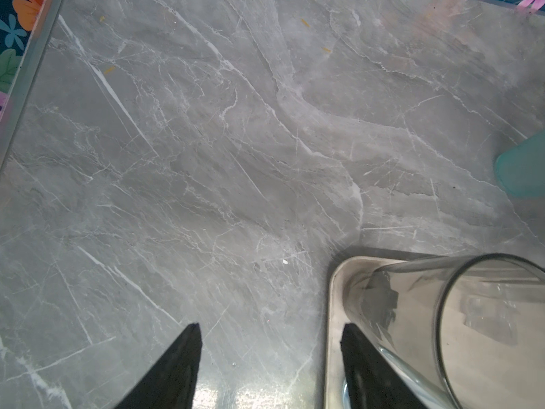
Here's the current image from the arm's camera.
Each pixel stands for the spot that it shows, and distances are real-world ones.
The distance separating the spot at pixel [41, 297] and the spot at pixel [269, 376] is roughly 9 inches.
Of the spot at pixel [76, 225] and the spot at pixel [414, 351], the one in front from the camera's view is the spot at pixel [414, 351].
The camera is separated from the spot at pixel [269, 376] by 9 inches.
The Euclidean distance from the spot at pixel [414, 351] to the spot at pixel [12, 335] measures 13 inches.
